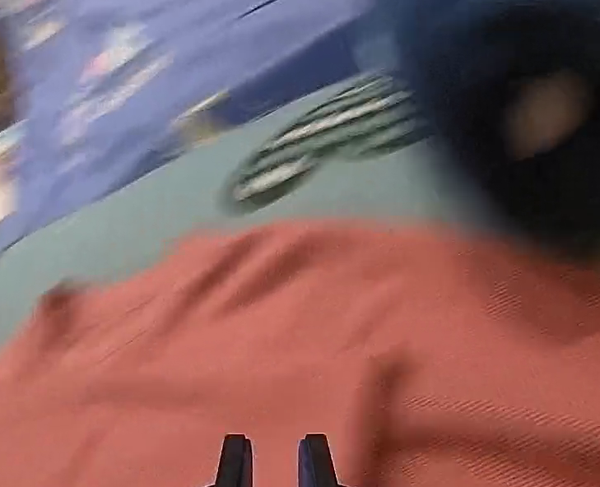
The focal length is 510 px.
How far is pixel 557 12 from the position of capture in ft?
0.433

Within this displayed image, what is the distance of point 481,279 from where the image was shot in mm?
189

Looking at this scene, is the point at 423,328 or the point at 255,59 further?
the point at 255,59

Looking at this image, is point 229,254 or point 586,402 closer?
point 586,402

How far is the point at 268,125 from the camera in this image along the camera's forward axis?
1.300ft

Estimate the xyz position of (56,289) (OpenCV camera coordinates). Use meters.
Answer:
(-0.172, 0.029, 0.329)

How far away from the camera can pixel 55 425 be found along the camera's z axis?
0.842 ft

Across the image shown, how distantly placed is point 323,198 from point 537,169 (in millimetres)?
142

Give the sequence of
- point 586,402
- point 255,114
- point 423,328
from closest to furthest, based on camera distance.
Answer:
1. point 586,402
2. point 423,328
3. point 255,114

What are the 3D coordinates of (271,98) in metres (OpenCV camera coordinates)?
(-0.031, -0.167, 0.565)

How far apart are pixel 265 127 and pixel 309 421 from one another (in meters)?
0.271

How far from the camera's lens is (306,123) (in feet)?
1.200

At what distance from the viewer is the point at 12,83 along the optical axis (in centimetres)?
107.3

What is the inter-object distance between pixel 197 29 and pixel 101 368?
1.995 ft

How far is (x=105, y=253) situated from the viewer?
394 millimetres

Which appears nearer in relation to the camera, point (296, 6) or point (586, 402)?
point (586, 402)

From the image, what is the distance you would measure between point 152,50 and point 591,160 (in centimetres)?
77.5

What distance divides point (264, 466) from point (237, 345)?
66 mm

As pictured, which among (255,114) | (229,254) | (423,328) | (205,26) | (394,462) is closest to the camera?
(394,462)

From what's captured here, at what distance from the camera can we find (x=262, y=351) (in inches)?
8.65

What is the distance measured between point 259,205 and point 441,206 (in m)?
0.120

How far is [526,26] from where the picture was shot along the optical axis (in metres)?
0.135

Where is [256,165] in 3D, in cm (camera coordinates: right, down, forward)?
(-3.0, -5.5, 35.1)
